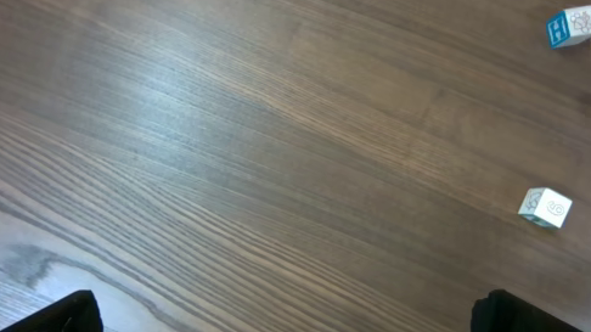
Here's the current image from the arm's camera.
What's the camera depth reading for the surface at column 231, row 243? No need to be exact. approximately 40 cm
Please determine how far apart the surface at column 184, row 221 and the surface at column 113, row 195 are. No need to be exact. approximately 8 cm
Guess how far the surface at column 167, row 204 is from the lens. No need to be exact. approximately 41 cm
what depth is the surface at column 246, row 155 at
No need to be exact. approximately 42 cm
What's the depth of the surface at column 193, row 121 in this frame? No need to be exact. approximately 42 cm
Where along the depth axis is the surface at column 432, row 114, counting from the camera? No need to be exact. approximately 42 cm
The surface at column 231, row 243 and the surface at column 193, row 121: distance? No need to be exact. approximately 13 cm
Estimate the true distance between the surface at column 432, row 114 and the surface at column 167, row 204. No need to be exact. approximately 30 cm
